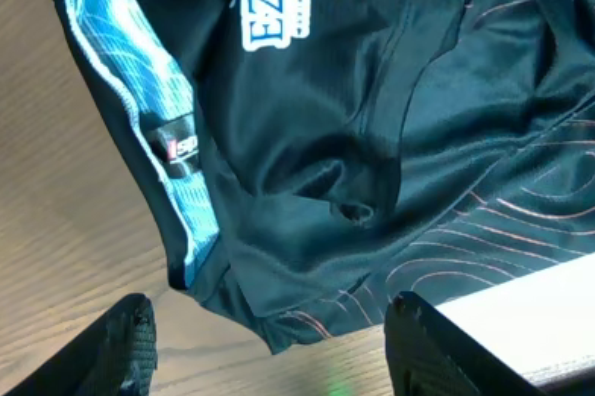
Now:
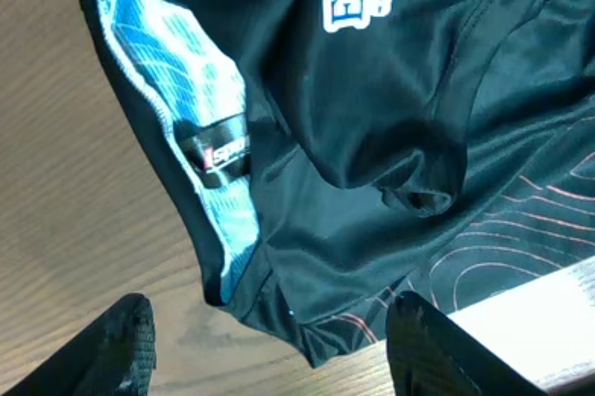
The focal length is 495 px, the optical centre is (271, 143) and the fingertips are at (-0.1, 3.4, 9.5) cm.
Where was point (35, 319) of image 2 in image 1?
[68, 280]
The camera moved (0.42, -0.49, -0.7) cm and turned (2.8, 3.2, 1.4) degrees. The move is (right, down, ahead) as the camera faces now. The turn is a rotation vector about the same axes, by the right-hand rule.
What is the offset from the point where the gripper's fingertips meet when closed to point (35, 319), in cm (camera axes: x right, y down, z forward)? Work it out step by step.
Match in image 1: (68, 280)
Lens distortion: small
Without the rotation = (68, 280) rotated by (-2.8, -3.2, -1.4) degrees = (35, 316)
Disparity in y = 316 - 319 = -3 px, too small to triangulate
Estimated depth ~ 29.5 cm
Right of the camera ~ -14.2 cm
Down from the camera ~ 10.6 cm
From the fingertips = (right, down, depth) - fingertips = (-14.2, 10.6, 29.5) - (-0.1, 3.4, 9.5) = (-14.1, 7.2, 20.0) cm
If I closed now, would that point be between the fingertips? no
